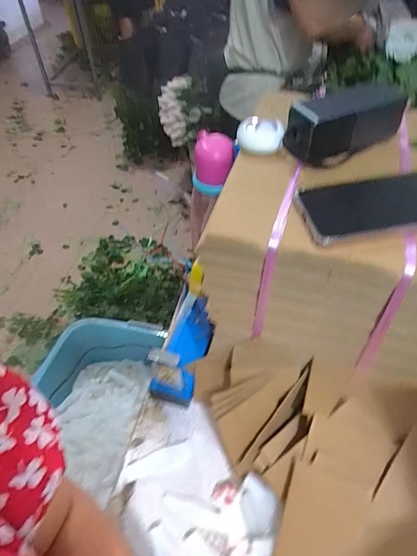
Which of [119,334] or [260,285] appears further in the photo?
[119,334]

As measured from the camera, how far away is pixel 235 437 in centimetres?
48.8

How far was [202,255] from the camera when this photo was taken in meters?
0.42

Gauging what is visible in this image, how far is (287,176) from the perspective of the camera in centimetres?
45.0

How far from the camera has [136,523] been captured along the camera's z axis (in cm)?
47.5

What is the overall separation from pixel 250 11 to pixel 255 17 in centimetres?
2.5

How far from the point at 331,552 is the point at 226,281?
299mm

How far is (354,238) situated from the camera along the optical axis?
0.37m

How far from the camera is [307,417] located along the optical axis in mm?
429

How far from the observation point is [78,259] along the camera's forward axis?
2.19m

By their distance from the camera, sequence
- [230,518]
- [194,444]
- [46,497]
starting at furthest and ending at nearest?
[194,444], [230,518], [46,497]

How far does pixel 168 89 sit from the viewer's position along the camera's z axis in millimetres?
2543

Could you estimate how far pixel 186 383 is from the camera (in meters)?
0.57

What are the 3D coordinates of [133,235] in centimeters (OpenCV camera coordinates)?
(-45.9, -26.0, 238.0)

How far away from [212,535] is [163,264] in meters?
1.67

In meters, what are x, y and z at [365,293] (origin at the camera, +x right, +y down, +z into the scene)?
(0.156, 0.016, 0.387)

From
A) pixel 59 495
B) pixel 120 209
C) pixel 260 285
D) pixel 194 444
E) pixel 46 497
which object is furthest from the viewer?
pixel 120 209

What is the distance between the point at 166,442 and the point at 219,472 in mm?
82

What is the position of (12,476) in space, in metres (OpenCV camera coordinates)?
(-0.109, 0.111, 0.217)

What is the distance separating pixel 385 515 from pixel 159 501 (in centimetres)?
26.3

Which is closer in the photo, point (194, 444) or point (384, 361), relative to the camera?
point (384, 361)

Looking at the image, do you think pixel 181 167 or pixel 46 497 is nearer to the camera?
pixel 46 497

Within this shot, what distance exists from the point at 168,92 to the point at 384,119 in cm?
232.1
